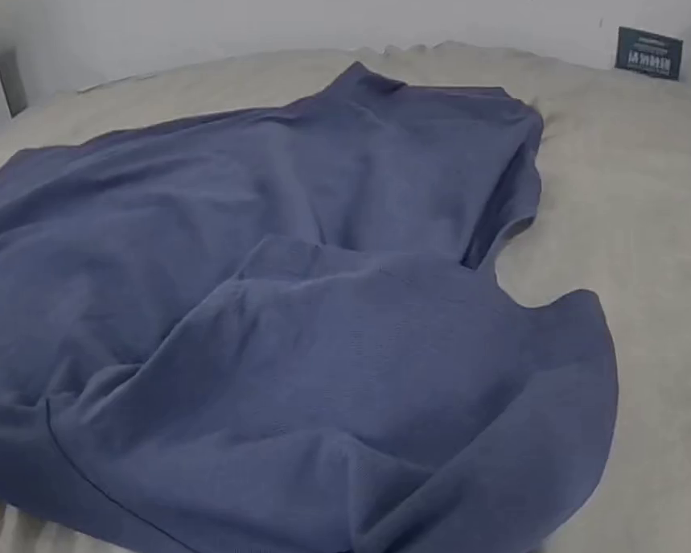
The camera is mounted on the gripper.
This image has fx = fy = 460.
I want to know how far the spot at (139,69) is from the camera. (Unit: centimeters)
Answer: 122.5 centimeters.
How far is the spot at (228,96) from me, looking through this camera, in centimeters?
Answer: 63.9 centimeters.
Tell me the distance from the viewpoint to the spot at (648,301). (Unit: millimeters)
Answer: 209 millimeters.
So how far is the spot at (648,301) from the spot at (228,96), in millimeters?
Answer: 610 millimeters.
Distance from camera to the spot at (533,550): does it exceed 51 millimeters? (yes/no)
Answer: Yes.
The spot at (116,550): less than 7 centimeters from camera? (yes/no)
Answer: No.
